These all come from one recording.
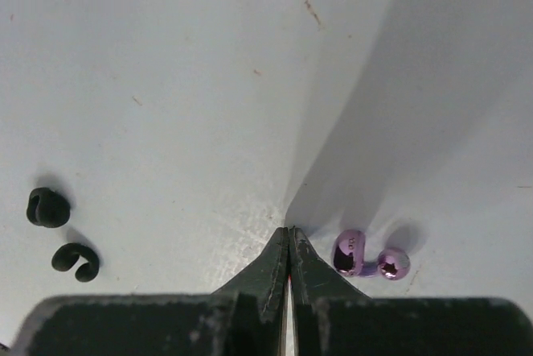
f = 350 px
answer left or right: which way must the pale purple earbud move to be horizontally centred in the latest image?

left

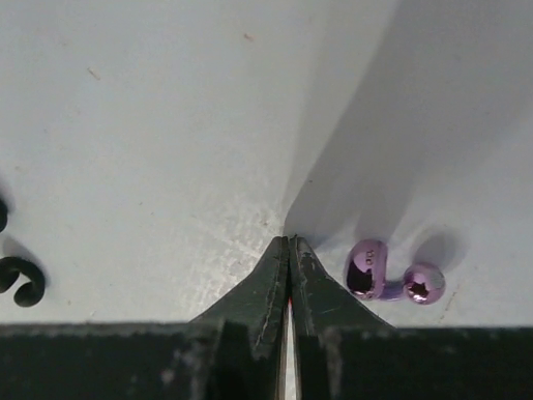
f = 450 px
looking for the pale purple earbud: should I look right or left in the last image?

right

